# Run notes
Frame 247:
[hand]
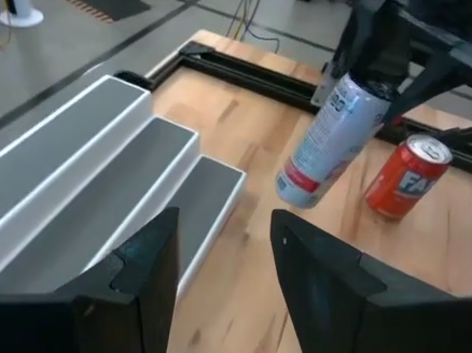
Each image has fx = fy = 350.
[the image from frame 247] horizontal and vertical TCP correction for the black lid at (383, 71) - 164 mm to the right and 25 mm up
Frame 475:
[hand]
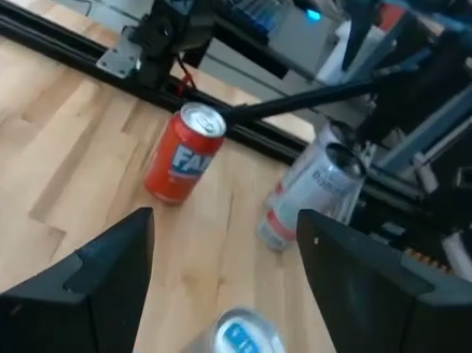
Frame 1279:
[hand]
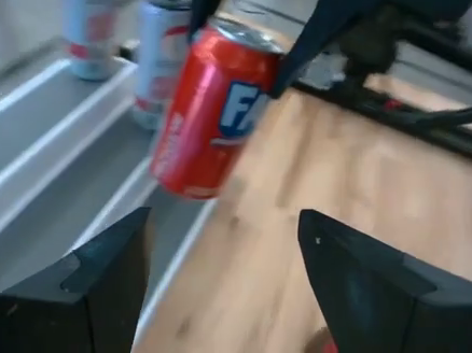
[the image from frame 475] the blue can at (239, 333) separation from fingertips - 142 mm
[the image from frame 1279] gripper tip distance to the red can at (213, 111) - 119 mm
